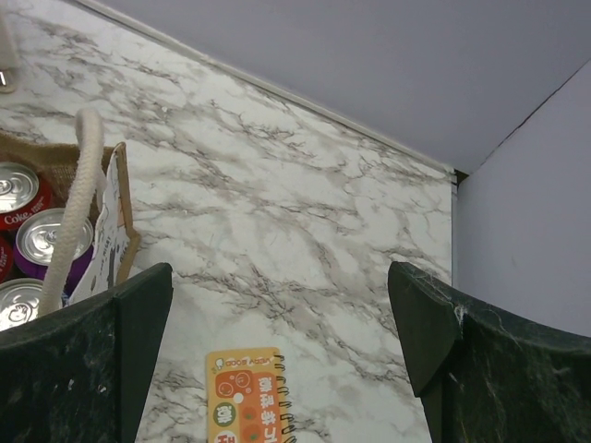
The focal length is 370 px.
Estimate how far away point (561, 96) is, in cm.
56.4
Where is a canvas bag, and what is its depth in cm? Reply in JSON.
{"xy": [54, 161], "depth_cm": 31.2}
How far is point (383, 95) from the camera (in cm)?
66.1
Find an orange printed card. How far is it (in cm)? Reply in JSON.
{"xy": [245, 413], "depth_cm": 36.2}
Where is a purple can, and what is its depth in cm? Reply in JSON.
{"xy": [38, 233], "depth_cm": 29.2}
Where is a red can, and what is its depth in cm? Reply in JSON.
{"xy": [25, 194], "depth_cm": 30.5}
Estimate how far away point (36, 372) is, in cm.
6.8
